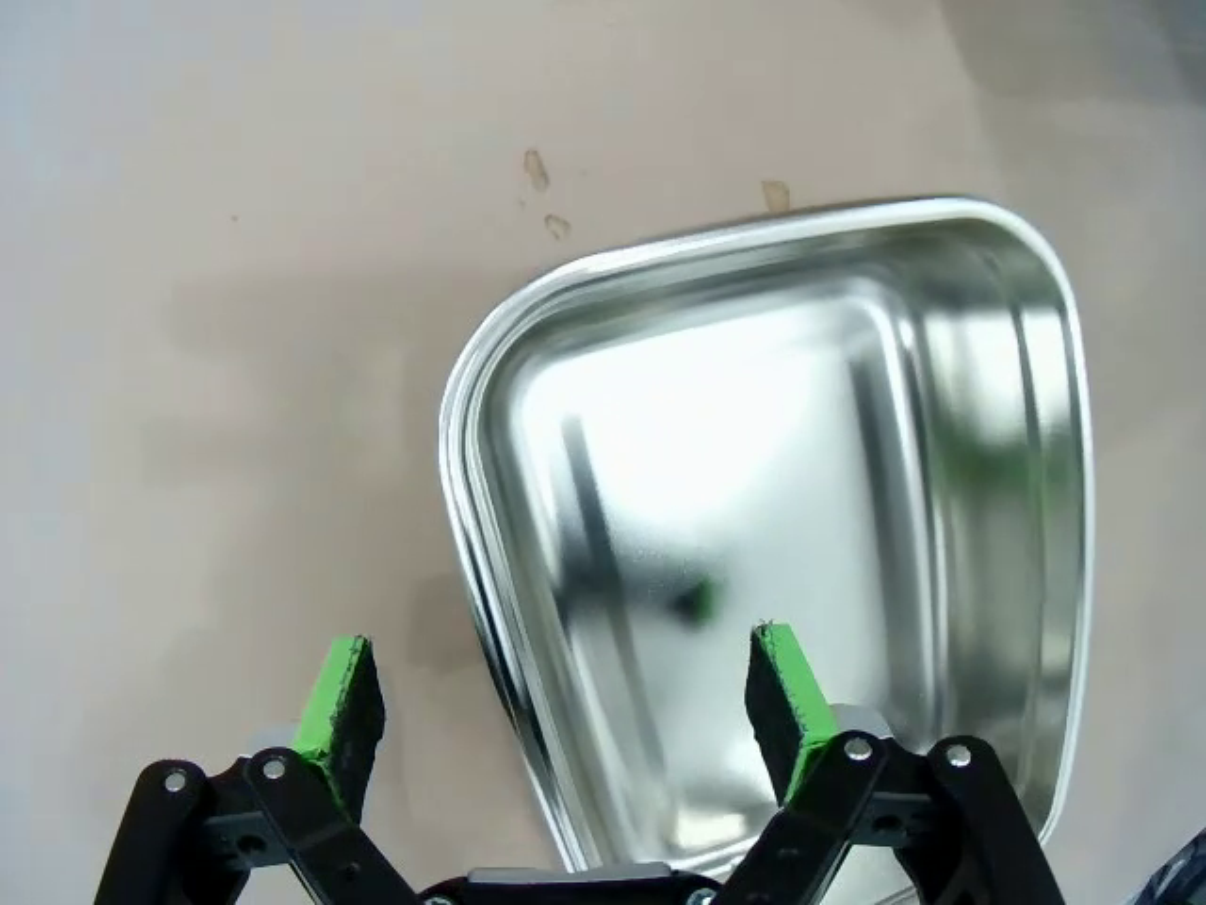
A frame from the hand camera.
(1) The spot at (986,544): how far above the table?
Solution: Approx. 1.7 centimeters
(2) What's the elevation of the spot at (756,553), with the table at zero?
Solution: Approx. 0.0 centimeters
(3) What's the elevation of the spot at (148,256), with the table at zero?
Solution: Approx. 0.0 centimeters
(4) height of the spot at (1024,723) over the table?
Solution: Approx. 3.0 centimeters
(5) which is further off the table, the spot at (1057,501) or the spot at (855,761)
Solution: The spot at (855,761)
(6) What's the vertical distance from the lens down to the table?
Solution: Approx. 15.9 centimeters
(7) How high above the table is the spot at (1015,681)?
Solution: Approx. 2.6 centimeters
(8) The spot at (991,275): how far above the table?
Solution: Approx. 2.8 centimeters
